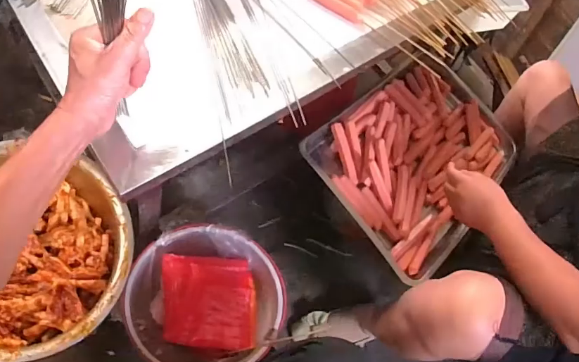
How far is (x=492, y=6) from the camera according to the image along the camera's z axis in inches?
30.16

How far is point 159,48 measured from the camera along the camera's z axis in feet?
1.59

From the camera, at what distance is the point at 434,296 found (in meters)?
0.53

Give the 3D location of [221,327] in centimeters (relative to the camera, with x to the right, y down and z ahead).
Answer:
(-9.0, 21.4, 60.6)

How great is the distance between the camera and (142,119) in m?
0.43

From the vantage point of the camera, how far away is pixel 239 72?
491 millimetres

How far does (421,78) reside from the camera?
886 mm

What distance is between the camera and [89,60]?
0.33 m

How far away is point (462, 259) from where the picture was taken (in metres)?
0.76

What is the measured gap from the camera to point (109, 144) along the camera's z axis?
0.42 meters
